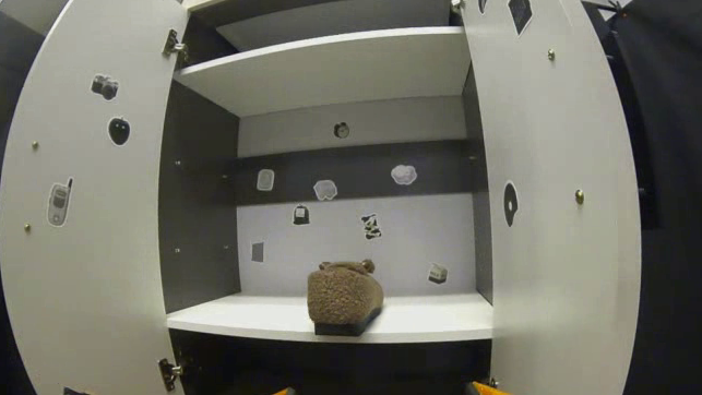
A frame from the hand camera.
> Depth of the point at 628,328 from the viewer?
About 120 mm.
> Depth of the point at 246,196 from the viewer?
About 747 mm.
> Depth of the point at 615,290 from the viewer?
About 128 mm.
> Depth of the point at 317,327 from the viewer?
About 379 mm.
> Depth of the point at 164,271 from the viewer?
About 482 mm.
